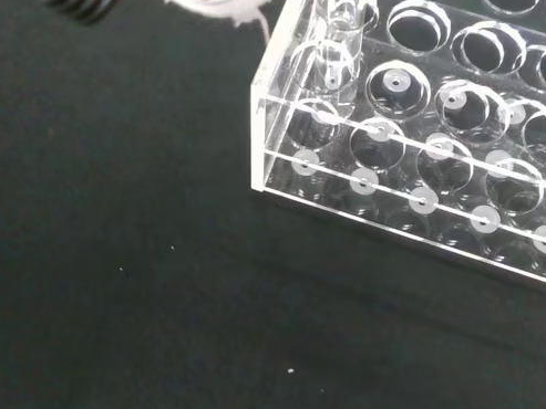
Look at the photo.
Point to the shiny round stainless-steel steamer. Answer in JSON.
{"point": null}

